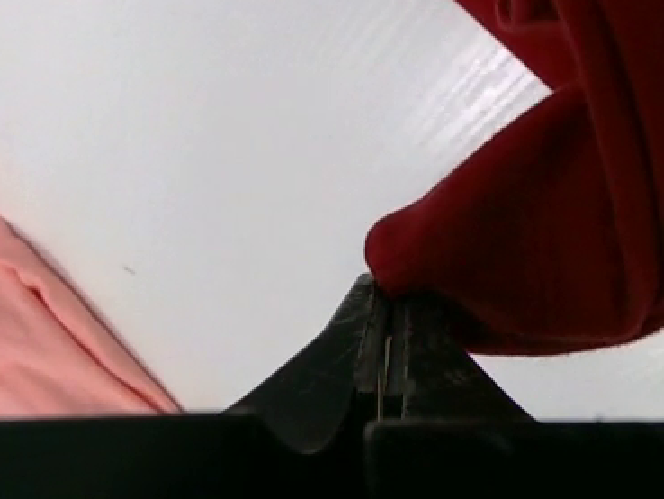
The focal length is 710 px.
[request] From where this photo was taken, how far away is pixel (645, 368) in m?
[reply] It's roughly 0.252 m from the lens.
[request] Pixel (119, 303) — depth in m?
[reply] 0.395 m from the camera.
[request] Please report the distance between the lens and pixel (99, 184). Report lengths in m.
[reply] It's roughly 0.358 m from the lens.
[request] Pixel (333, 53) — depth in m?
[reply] Around 0.256 m.
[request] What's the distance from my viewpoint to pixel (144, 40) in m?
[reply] I'd say 0.300 m.
